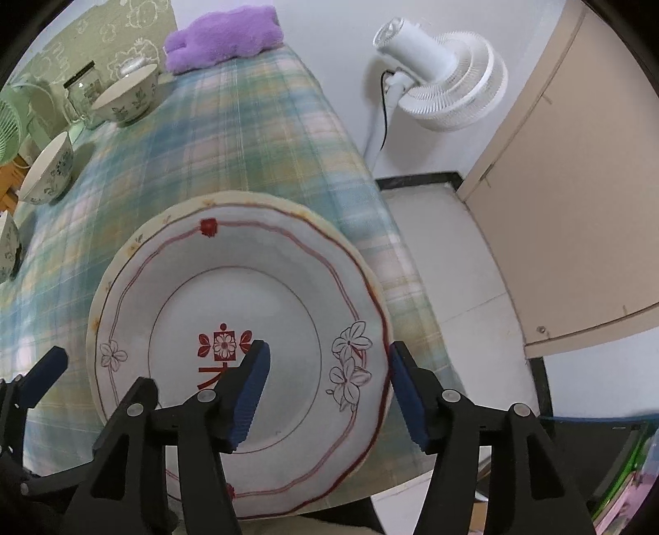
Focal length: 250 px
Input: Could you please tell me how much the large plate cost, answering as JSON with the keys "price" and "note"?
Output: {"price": null, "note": "The plate's price can't be told from the photo."}
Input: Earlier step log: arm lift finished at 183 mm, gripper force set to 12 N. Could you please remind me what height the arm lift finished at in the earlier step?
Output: The arm lift finished at 183 mm.
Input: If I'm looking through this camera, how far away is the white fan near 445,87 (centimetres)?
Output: around 35.4 centimetres
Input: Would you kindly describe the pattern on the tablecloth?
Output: The tablecloth has a plaid pattern in soft blues, greens and yellows.
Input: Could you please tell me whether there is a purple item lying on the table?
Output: Yes, a purple item is lying near the far end of the table.
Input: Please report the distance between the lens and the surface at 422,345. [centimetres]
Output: around 17.3 centimetres
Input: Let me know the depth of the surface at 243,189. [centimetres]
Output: around 20.9 centimetres
